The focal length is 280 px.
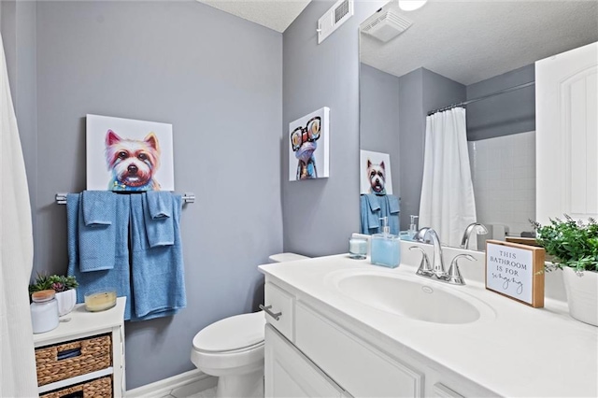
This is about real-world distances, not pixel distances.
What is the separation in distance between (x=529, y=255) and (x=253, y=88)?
1835mm

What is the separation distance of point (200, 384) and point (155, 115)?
167 centimetres

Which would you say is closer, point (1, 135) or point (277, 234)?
point (1, 135)

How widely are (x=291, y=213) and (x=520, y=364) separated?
1.60 metres

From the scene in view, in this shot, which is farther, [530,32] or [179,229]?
[179,229]

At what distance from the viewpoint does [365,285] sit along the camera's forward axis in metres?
1.06

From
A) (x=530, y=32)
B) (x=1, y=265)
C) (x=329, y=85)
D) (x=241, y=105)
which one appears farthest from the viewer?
(x=241, y=105)

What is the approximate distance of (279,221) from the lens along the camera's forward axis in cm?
209

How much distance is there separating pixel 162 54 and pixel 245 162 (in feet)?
2.64

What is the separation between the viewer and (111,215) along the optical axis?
143 centimetres

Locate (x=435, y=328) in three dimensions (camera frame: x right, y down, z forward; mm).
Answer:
(294, 278, 597)

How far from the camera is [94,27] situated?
4.93 feet

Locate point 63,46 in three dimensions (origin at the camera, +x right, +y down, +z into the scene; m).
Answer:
(-1.21, -0.79, 1.43)

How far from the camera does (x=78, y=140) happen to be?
4.78 ft

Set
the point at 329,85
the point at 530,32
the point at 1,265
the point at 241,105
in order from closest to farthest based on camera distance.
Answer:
1. the point at 1,265
2. the point at 530,32
3. the point at 329,85
4. the point at 241,105

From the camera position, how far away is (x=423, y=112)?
1148 millimetres

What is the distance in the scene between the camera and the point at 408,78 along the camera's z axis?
1212 mm

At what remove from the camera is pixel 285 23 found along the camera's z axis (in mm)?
2008

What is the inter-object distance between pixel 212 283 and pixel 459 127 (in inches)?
63.5

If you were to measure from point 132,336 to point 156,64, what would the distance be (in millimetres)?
1580

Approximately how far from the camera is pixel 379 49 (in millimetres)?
1323

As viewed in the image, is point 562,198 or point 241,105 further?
point 241,105

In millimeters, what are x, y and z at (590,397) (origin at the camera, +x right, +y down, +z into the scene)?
(398, 272, 380)
